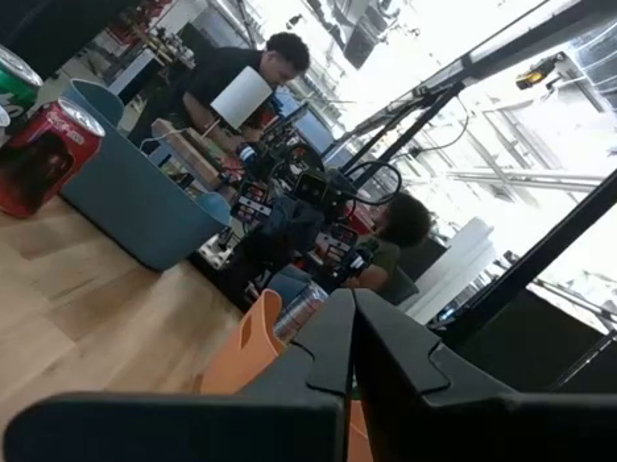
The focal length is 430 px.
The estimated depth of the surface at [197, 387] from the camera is 18.2 inches.
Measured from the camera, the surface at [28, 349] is 13.1 inches away.
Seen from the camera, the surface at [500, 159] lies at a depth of 192.5 inches.
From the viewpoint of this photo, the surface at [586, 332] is 117.5 inches away.
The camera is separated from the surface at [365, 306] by 3.6 inches.
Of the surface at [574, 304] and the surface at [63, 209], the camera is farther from the surface at [574, 304].
